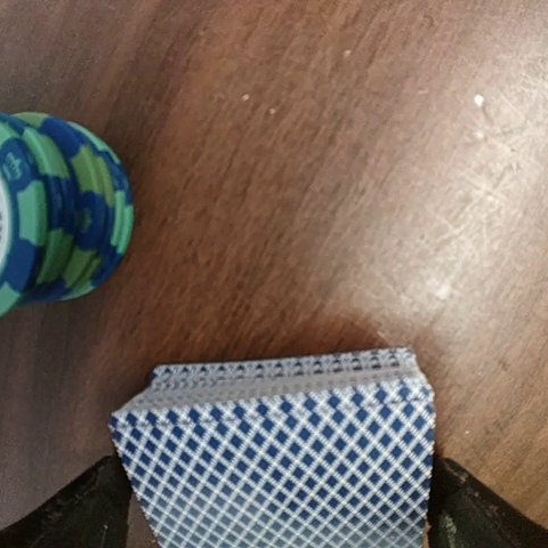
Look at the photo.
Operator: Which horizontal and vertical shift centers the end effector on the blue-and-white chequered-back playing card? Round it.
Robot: Right 0 centimetres, up 3 centimetres
